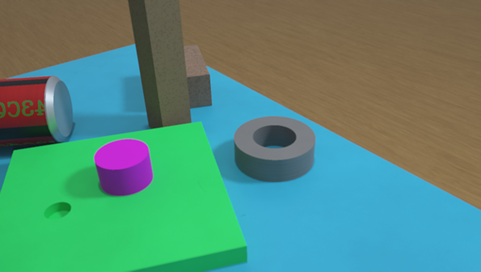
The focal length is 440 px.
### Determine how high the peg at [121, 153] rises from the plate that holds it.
~21 mm

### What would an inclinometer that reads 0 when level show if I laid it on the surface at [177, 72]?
~90°

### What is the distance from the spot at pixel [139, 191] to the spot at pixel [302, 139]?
~119 mm

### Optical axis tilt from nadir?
~58°

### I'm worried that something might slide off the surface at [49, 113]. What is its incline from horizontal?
~75°

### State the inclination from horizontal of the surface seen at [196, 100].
~90°

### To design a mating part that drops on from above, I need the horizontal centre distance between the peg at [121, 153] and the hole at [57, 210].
~47 mm

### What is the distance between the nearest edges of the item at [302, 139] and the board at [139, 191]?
~16 mm

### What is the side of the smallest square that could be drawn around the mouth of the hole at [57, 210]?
~16 mm

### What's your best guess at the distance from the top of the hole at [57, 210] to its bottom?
~7 mm

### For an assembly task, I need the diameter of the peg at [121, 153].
~35 mm

